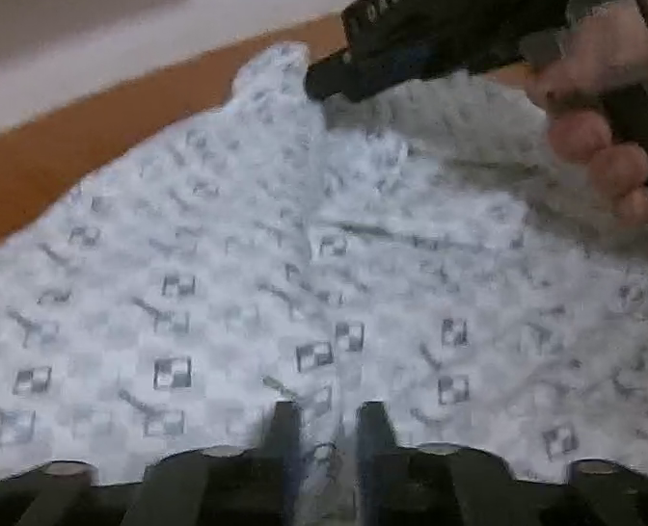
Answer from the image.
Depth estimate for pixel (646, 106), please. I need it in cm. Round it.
23 centimetres
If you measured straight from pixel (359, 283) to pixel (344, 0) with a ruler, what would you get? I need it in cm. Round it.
42 centimetres
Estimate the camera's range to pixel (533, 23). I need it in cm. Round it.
26 centimetres
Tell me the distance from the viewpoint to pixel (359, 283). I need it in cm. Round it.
25 centimetres
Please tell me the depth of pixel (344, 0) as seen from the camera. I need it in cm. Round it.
60 centimetres
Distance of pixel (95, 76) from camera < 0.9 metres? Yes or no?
yes
